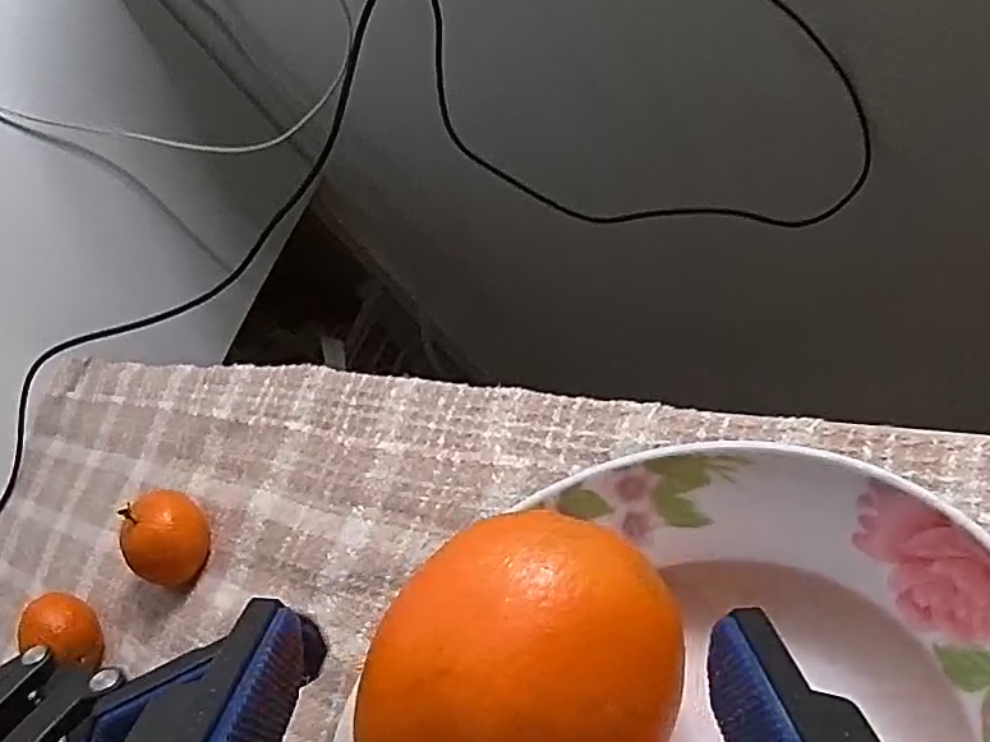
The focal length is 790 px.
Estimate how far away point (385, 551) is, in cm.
25.4
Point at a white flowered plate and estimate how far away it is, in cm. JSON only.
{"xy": [901, 611], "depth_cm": 15.0}
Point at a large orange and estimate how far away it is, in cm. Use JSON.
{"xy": [517, 685], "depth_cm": 12.8}
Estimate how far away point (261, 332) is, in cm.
66.7
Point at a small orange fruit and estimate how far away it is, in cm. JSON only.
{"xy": [162, 535], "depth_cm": 27.9}
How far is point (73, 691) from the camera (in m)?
0.14
